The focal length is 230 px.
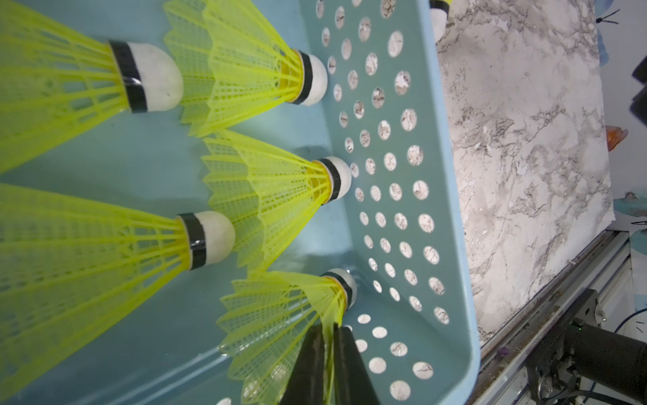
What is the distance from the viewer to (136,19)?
0.107 meters

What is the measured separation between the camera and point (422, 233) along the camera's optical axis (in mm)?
108

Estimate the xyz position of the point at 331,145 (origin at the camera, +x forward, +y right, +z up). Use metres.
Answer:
(0.153, 0.003, 0.038)

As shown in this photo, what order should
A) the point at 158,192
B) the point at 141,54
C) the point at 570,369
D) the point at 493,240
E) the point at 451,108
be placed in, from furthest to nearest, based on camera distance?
the point at 570,369 > the point at 493,240 > the point at 451,108 > the point at 158,192 > the point at 141,54

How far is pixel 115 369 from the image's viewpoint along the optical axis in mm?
109

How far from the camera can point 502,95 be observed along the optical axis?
0.258 meters

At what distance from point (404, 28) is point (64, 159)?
151 millimetres

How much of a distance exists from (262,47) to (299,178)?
0.189 ft

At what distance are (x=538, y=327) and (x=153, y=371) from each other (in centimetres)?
40.3

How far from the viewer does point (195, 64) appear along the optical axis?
112 mm

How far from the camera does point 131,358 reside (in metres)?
0.111

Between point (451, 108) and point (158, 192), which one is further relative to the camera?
point (451, 108)

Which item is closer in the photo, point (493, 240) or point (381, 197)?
point (381, 197)

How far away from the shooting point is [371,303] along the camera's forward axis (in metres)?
0.151

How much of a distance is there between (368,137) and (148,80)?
3.93 inches

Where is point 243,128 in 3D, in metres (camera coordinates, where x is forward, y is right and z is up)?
(0.127, -0.047, 0.041)

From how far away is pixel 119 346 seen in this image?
0.358 feet
